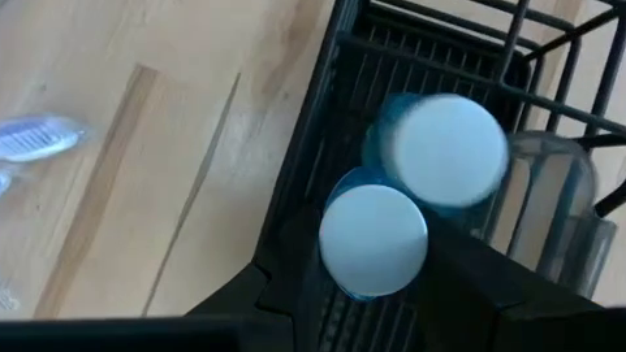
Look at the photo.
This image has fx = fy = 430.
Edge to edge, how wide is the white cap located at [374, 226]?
2.1 cm
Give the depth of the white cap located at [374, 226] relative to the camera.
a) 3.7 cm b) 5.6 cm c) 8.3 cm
c
